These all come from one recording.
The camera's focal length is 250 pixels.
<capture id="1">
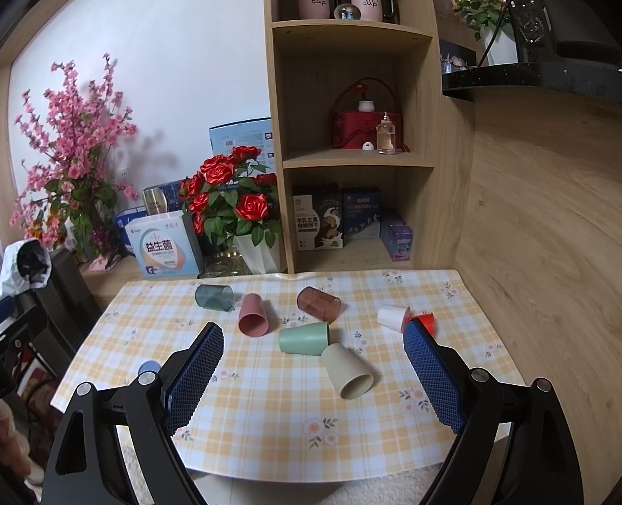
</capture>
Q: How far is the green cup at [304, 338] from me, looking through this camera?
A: 18.7 inches
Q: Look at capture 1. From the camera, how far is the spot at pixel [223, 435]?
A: 13.2 inches
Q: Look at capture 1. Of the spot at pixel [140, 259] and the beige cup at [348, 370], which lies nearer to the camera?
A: the beige cup at [348, 370]
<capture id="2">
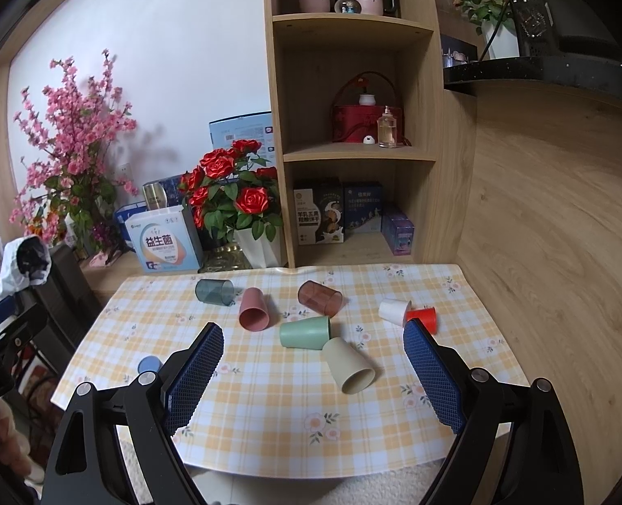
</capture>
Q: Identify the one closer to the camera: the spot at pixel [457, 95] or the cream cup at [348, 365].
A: the cream cup at [348, 365]
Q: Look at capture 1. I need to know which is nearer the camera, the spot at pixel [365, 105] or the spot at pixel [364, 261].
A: the spot at pixel [365, 105]
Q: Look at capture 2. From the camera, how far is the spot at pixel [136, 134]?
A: 32.0 inches
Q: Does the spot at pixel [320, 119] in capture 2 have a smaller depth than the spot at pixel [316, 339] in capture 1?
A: no
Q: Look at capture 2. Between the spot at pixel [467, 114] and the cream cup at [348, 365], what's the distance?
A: 25.9 inches
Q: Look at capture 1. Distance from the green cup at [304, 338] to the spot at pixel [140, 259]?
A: 28.5 inches
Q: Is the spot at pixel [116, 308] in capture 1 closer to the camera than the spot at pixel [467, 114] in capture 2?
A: no
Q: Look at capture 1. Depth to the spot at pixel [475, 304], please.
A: 22.8 inches
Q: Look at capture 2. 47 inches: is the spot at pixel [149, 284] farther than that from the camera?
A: no
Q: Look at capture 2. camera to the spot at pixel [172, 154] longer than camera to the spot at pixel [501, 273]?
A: yes
